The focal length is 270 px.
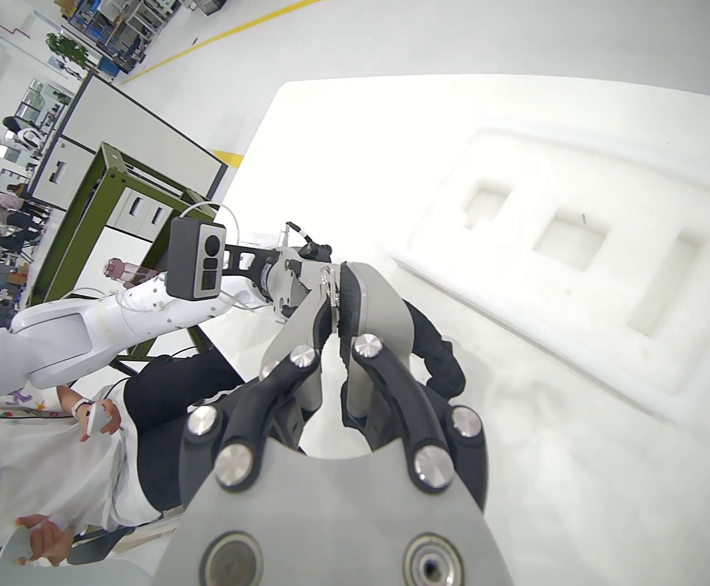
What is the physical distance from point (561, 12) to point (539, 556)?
169.4 cm

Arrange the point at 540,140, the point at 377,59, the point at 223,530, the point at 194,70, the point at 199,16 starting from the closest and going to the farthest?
1. the point at 223,530
2. the point at 540,140
3. the point at 377,59
4. the point at 194,70
5. the point at 199,16

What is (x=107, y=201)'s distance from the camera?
706 millimetres

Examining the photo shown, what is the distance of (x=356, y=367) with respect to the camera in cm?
8.8

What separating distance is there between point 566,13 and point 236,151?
6.937ft

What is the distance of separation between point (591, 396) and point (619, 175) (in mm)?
216

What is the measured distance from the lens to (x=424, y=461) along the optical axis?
57 mm

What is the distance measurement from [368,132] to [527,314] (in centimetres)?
38.2

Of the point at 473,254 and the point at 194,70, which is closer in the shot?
the point at 473,254

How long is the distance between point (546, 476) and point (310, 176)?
546mm

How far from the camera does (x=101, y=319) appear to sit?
346 millimetres

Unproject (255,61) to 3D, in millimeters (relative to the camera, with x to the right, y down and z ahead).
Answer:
(-824, -1983, 2274)

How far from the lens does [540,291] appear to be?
25.0cm

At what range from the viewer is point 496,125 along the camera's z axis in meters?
0.311

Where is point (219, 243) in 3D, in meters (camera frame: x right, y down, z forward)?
(-0.113, -0.034, 0.231)

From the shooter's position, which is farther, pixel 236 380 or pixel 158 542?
pixel 236 380

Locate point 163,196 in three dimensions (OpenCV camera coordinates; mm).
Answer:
(-567, -263, 792)

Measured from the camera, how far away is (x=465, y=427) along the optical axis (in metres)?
0.068

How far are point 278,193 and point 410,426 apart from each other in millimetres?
552

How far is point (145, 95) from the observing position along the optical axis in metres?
4.111

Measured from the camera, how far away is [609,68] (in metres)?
0.821

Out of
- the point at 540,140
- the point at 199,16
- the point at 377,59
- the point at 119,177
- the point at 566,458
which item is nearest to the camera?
the point at 566,458

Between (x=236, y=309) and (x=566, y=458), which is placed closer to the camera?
(x=566, y=458)
